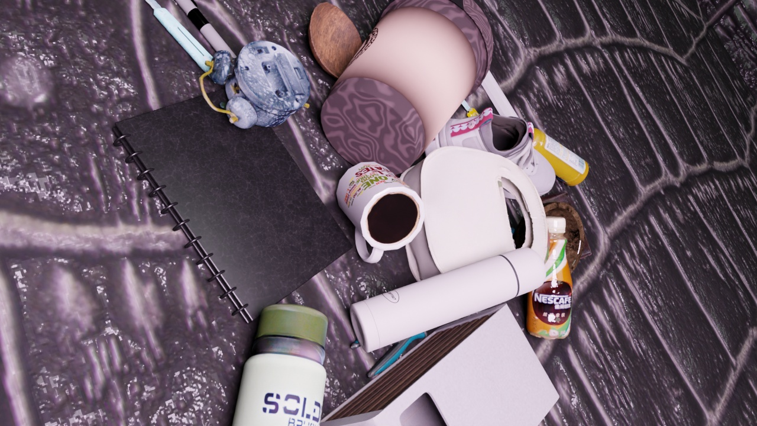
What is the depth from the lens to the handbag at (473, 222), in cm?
71.6
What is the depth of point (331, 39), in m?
0.731
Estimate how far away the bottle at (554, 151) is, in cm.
94.4
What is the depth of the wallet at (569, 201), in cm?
90.8
